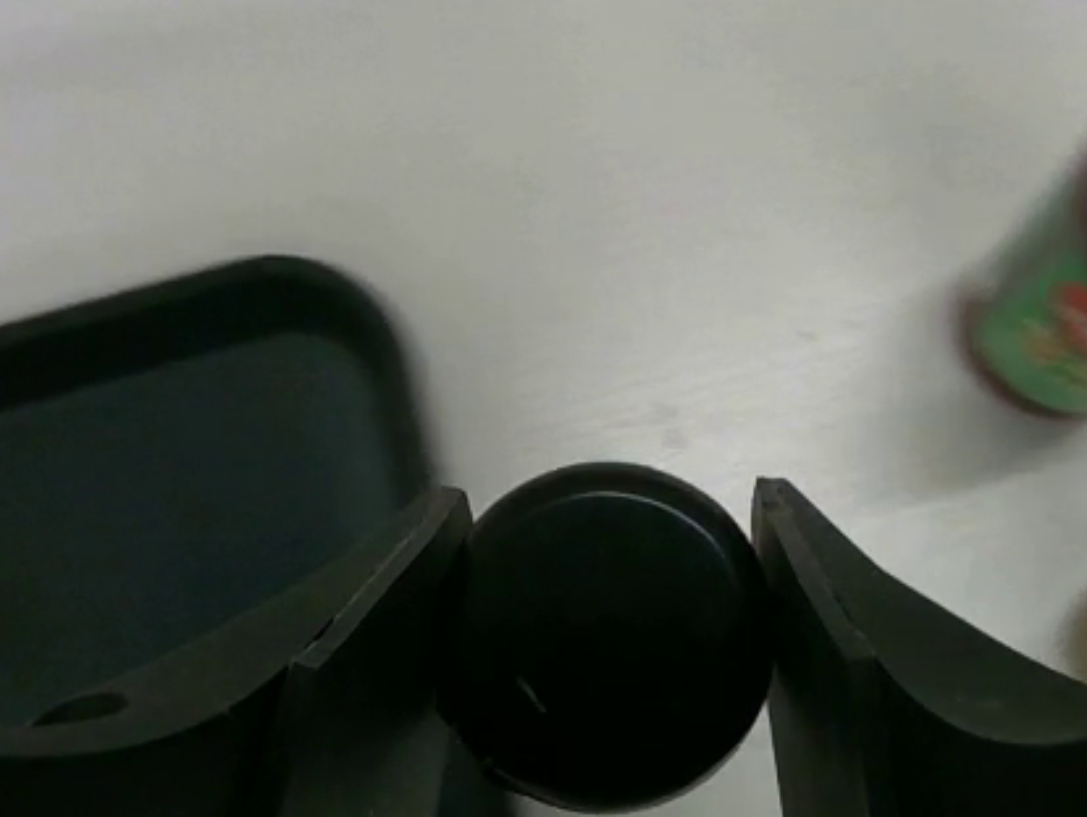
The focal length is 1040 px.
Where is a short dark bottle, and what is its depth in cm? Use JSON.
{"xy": [602, 655], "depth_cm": 12.5}
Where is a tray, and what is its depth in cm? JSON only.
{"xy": [90, 484], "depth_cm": 27.9}
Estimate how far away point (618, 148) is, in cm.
30.0
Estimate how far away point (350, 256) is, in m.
0.29
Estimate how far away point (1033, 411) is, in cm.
28.0
